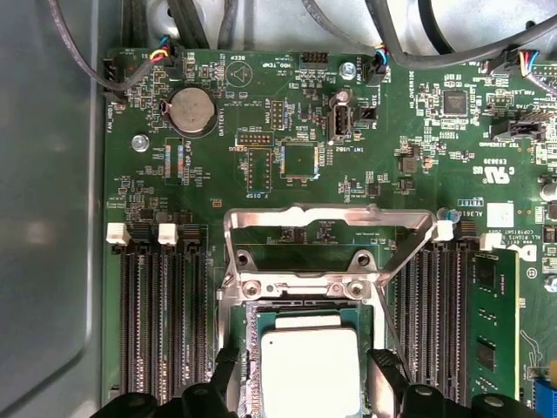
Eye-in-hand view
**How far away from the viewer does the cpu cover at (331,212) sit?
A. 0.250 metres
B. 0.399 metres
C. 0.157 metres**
C

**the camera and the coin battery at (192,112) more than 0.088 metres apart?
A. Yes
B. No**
A

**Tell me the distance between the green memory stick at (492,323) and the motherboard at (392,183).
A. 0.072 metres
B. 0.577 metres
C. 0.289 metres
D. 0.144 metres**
A

